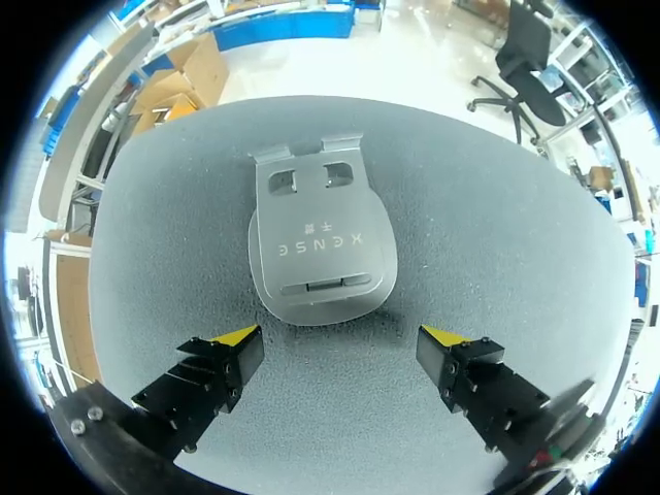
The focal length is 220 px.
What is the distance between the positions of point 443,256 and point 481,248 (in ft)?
0.11

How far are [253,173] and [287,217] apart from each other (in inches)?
2.11

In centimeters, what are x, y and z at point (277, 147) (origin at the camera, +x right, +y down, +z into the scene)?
(-3.1, -5.4, 9.7)

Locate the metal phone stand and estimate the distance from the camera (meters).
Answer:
(322, 242), 0.104 meters

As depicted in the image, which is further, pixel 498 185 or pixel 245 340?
pixel 498 185

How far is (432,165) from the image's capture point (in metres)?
0.13

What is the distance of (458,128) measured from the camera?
0.452 feet

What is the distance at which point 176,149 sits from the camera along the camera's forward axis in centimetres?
13.1

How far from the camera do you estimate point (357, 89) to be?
3.160 ft

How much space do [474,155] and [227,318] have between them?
0.22 meters

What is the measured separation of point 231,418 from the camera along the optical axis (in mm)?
114

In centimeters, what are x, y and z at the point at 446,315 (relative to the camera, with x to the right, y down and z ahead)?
(6.9, 3.9, 12.4)

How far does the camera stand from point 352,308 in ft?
0.40

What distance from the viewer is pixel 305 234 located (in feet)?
0.34

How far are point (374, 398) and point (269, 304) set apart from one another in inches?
3.59

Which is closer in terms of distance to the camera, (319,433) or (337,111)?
(319,433)

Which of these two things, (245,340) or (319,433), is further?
(319,433)

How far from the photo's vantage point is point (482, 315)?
0.12 metres
